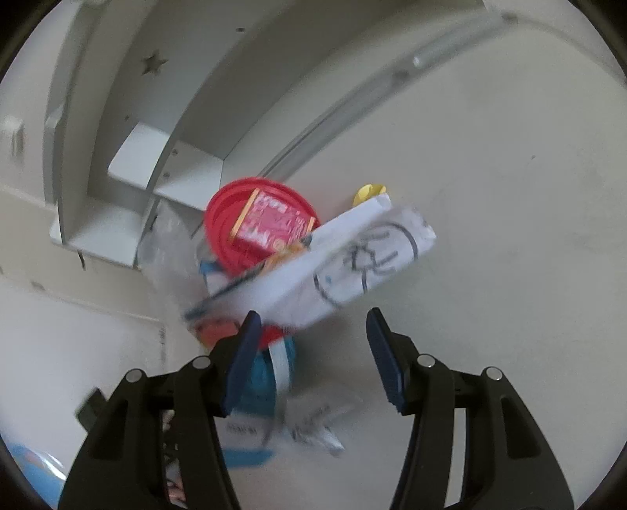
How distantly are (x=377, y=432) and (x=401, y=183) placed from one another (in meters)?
0.156

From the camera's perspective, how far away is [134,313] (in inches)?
45.02

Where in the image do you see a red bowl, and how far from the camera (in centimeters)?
(227,220), 15.3 centimeters

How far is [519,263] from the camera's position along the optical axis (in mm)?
85

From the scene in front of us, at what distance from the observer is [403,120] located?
15.5 centimetres

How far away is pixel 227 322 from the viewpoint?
0.129m

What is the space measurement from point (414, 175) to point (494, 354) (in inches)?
4.55

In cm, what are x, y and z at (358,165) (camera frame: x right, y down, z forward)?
(3.3, -7.1, 17.6)

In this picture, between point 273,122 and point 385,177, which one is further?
point 273,122

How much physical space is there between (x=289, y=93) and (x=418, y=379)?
39.6 centimetres

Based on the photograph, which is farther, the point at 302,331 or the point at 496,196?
the point at 302,331

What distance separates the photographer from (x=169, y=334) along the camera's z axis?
1.371ft

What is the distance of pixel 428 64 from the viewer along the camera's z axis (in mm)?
146

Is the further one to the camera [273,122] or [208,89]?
[273,122]

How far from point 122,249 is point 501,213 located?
24.77 inches

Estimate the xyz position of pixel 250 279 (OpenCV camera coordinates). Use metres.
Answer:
(-0.036, 0.013, 0.129)

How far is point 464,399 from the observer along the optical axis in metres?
0.062

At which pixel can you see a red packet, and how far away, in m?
(274,224), 0.159 m

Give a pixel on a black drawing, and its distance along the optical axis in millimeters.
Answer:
(353, 259), 113 millimeters

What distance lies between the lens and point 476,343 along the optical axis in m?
0.091
